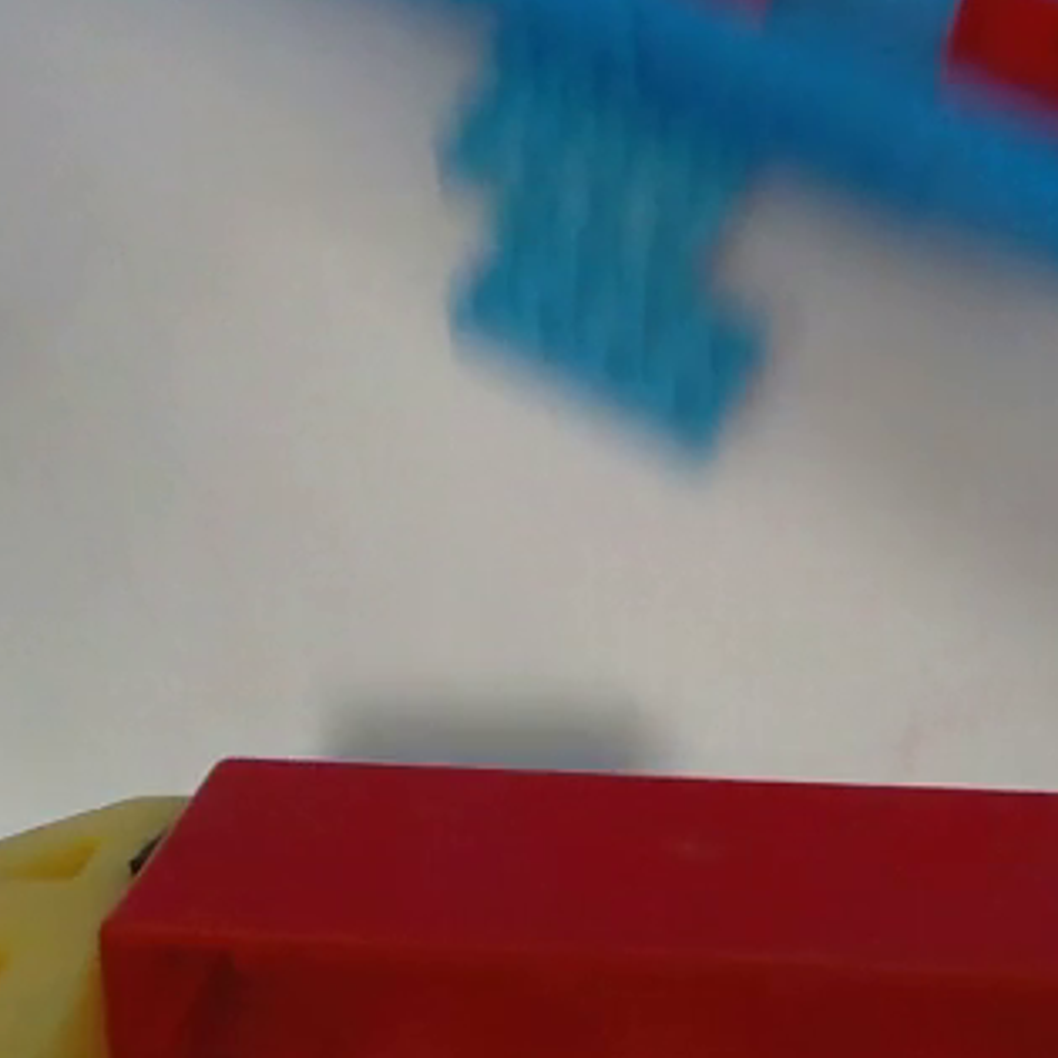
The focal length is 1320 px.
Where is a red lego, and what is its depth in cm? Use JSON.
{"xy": [408, 992], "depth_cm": 6.6}
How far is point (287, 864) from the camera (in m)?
0.072
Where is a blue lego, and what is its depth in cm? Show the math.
Position in the image: (616, 196)
Opposite edges: (448, 151), (717, 296)
Size in the image = √((717 − 448)² + (296 − 151)²) = 306 px
Real size ≈ 6.8 cm
Distance = focal length × real size ÷ size in the image = 1320 × 6.8 ÷ 306 = 29.3 cm
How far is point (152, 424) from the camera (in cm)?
29.0
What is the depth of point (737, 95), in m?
0.267
